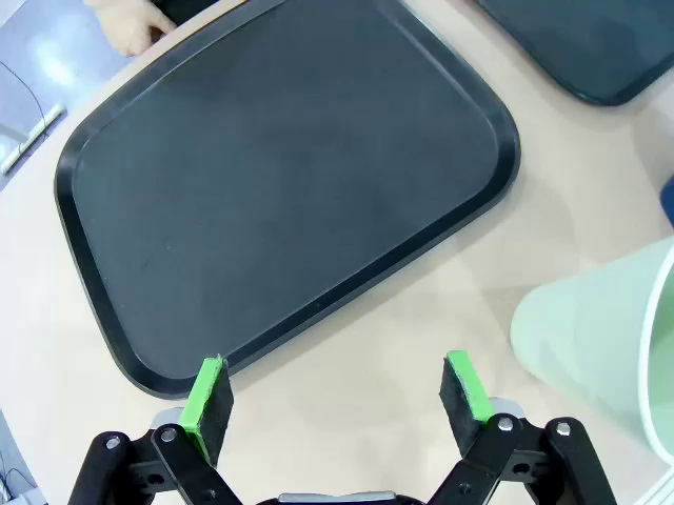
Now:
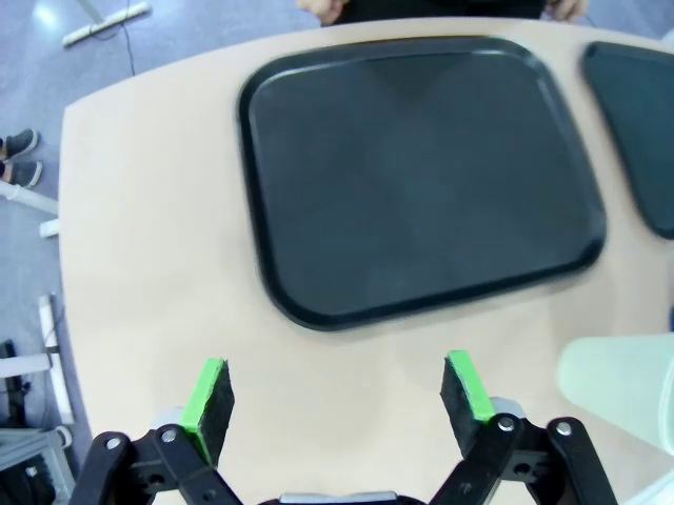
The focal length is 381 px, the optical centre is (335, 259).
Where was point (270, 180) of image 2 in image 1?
[100, 254]
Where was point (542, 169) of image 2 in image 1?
[395, 96]
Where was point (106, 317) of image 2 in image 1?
[36, 432]
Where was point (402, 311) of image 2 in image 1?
[262, 349]
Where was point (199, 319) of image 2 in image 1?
[94, 415]
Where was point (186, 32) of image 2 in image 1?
hidden
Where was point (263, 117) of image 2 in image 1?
[82, 192]
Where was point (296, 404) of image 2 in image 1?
hidden
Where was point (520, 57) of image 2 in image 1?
out of view
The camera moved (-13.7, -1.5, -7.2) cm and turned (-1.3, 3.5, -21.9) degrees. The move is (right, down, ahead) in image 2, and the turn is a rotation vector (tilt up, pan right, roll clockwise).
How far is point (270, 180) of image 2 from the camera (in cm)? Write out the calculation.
In image 1: (100, 254)
Lens distortion: too large to triangulate
Depth by eye ≈ 33.6 cm
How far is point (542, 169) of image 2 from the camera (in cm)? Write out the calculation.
In image 1: (395, 96)
Lens distortion: too large to triangulate
Depth by eye ≈ 33.9 cm
